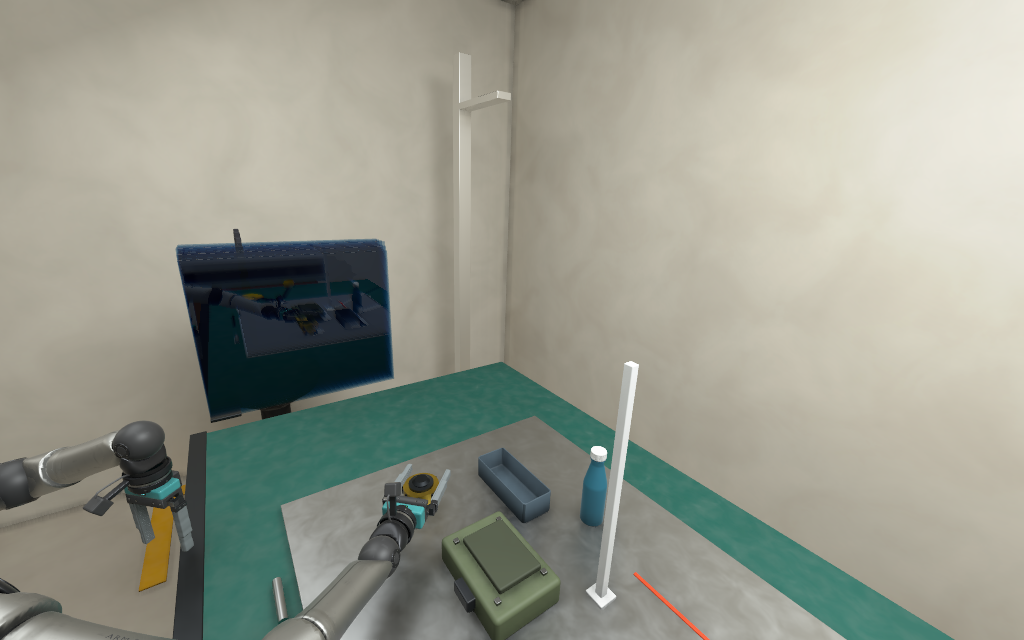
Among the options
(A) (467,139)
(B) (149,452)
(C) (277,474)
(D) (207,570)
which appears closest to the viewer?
(B) (149,452)

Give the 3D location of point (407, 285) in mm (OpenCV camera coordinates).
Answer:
(-654, -216, 2522)

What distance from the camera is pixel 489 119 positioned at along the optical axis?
8.358 feet

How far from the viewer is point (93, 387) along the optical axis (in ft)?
5.891

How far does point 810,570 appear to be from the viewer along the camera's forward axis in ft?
2.675

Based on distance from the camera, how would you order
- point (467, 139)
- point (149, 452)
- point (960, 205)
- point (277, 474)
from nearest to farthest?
1. point (149, 452)
2. point (277, 474)
3. point (960, 205)
4. point (467, 139)

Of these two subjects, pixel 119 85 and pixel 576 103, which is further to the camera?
pixel 576 103

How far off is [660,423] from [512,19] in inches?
98.72

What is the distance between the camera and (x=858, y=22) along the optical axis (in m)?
1.216

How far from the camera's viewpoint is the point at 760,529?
2.997 ft

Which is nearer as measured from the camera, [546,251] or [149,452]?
[149,452]

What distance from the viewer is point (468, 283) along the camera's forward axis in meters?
2.309

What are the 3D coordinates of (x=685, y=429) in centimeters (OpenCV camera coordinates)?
(82.1, 51.8, 190.7)

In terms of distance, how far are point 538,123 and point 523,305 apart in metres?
1.156

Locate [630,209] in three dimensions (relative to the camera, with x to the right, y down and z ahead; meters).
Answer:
(0.582, -0.543, 1.982)

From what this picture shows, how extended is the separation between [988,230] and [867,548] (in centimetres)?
107.3

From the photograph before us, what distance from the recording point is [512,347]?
301.9 centimetres

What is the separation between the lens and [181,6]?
5.396 feet

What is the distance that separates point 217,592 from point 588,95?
233.9 cm

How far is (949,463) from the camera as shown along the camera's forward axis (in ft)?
3.913

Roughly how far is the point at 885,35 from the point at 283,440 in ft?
6.919

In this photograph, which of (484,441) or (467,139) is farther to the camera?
(467,139)

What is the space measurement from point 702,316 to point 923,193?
77.7cm
